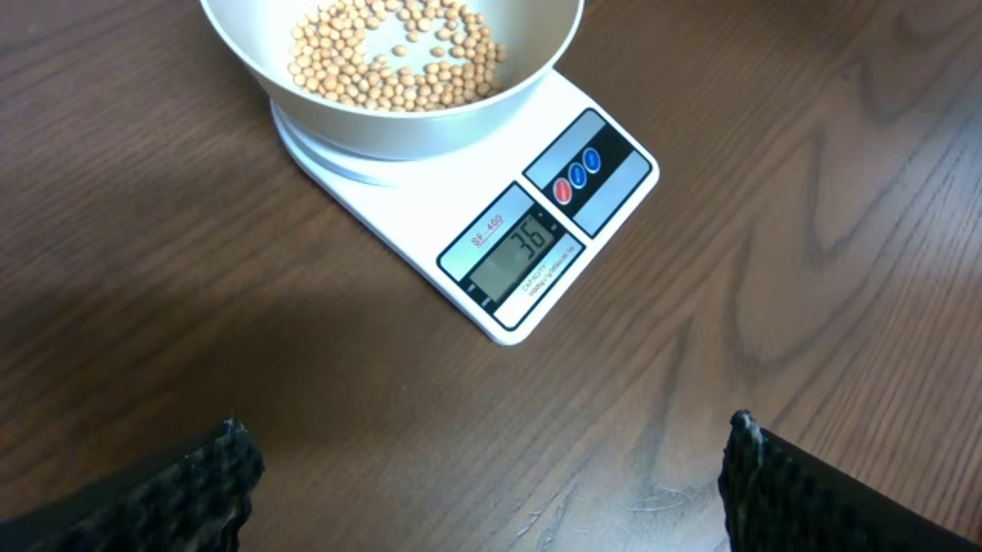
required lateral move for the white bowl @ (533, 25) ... Right.
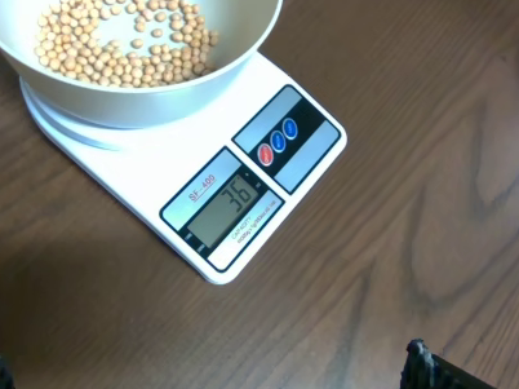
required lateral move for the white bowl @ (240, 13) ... Right.
